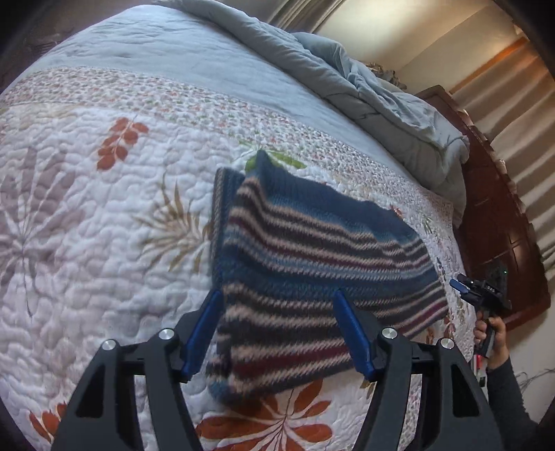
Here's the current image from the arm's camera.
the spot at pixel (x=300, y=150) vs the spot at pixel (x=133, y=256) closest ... The spot at pixel (x=133, y=256)
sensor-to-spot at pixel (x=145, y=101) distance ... 0.241 meters
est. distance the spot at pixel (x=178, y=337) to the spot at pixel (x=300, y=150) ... 0.401 meters
